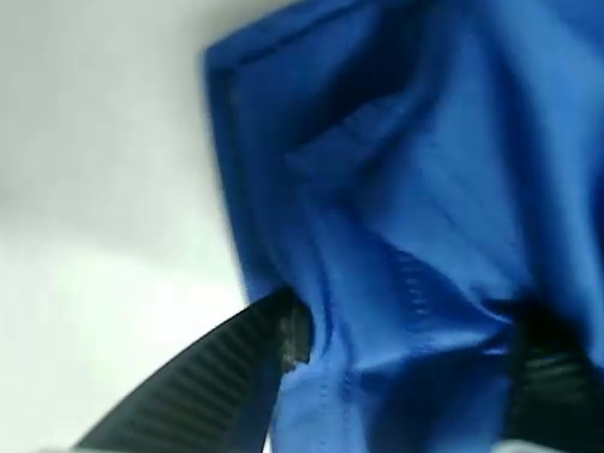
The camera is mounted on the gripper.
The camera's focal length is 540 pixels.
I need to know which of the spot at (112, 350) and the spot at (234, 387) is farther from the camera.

The spot at (112, 350).

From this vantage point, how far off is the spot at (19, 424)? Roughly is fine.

Around 6 inches.

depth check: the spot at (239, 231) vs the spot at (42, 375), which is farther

The spot at (42, 375).

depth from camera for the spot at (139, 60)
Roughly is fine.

Around 4 inches.

